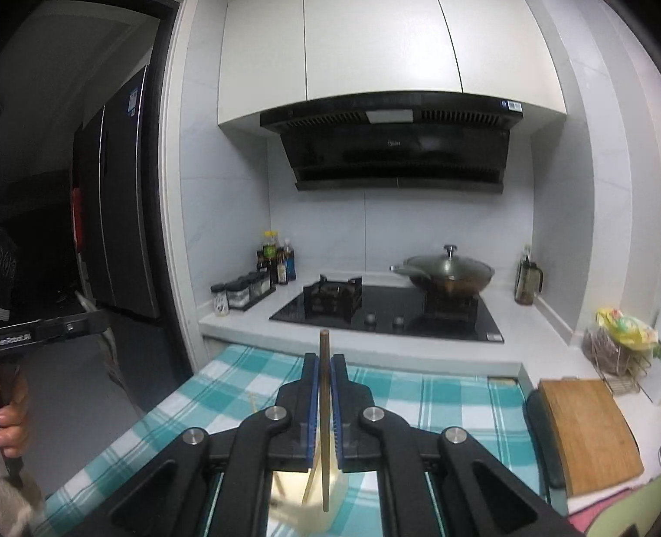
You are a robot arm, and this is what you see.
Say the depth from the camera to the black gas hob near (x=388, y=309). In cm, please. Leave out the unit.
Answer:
91.9
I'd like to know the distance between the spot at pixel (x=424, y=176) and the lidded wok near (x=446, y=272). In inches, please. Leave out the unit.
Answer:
16.5
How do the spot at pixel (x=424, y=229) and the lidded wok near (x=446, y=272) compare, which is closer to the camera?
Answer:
lidded wok near (x=446, y=272)
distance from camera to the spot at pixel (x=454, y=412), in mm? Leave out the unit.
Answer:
479
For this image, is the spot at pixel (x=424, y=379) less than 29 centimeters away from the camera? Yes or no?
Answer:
No
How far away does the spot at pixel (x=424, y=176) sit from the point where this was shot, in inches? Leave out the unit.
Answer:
37.7
